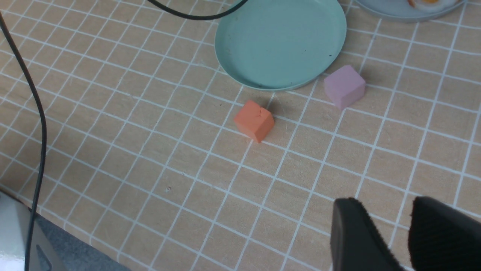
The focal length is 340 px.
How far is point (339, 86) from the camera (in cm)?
41.6
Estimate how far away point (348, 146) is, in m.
0.421
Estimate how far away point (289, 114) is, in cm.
45.8
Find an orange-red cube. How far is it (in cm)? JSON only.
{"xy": [253, 119], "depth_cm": 42.8}
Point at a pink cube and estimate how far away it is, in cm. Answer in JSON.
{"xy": [344, 84], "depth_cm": 41.6}
